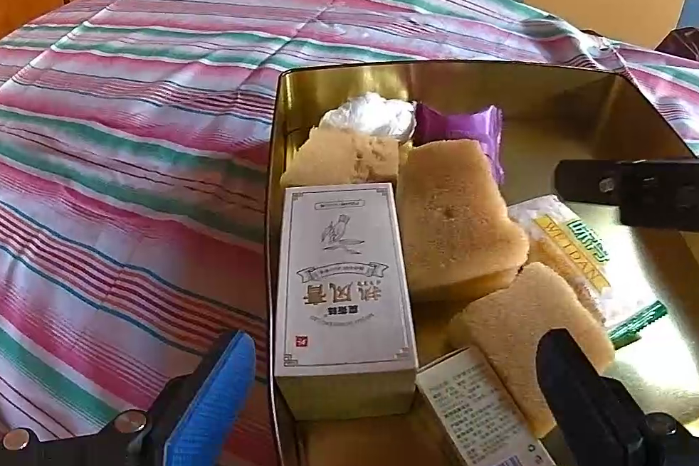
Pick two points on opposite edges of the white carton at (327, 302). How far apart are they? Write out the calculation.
Physical span ≈ 5.0 cm
Endpoints: (276, 305), (408, 298)
Span in pixels = √((408 − 276)² + (305 − 298)²) = 132 px
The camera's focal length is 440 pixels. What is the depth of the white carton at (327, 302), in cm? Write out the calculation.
Depth = focal length × physical span ÷ span in pixels = 440 × 5.0 ÷ 132 = 16.7 cm
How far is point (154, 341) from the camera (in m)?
0.194
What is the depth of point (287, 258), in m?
0.175
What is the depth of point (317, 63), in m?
0.379
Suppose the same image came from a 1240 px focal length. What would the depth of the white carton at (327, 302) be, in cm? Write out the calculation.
Depth = focal length × physical span ÷ span in pixels = 1240 × 5.0 ÷ 132 = 47.0 cm
